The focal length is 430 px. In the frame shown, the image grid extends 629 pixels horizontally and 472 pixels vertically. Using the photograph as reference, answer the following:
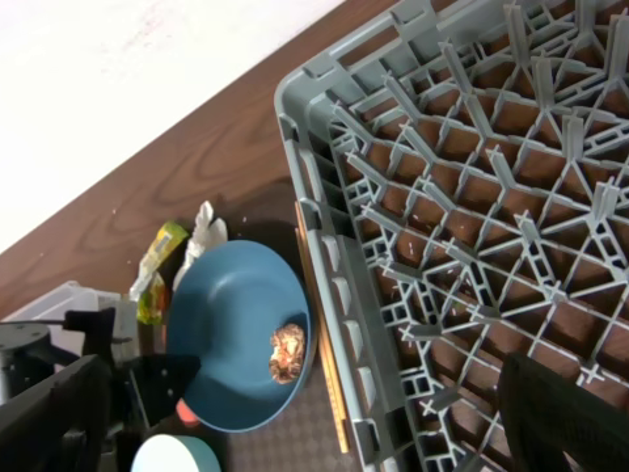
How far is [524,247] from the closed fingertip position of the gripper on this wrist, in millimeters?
321

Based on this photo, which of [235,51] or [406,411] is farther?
[235,51]

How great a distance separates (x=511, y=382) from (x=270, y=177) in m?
0.474

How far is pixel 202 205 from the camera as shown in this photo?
0.594 m

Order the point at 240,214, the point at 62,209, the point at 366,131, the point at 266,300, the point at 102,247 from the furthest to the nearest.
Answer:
the point at 62,209 → the point at 102,247 → the point at 240,214 → the point at 266,300 → the point at 366,131

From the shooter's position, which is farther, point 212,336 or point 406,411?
point 212,336

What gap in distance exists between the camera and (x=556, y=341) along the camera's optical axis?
345 mm

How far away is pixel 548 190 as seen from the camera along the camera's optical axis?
1.200 ft

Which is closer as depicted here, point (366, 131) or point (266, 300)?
point (366, 131)

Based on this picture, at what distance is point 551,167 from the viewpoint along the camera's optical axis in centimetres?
36.8

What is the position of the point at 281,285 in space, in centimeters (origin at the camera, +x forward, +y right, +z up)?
(48.7, -3.8, -5.6)

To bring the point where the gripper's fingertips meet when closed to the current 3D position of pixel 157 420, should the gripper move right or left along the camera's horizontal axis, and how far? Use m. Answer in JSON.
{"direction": "left", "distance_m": 0.151}

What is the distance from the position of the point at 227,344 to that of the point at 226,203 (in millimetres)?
183

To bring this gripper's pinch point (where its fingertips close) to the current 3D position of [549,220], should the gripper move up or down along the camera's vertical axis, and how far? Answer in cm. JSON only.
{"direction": "up", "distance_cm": 4.7}

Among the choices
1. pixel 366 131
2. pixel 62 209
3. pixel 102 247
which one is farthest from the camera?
pixel 62 209

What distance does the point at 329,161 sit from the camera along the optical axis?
46.1cm

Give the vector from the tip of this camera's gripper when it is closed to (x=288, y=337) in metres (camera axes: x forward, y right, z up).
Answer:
(0.353, -0.025, -0.072)

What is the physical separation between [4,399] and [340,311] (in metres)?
0.268

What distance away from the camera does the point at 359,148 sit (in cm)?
46.4

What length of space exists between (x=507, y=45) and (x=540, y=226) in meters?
0.178

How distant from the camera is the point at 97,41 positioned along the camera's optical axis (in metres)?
0.494

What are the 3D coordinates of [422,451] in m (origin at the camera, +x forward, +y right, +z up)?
(0.373, 0.094, -0.188)

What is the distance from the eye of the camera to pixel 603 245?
332 mm

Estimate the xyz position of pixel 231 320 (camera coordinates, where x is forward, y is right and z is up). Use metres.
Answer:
(0.521, -0.102, -0.104)

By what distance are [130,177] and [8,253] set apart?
0.397 meters

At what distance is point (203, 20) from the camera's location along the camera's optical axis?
507mm
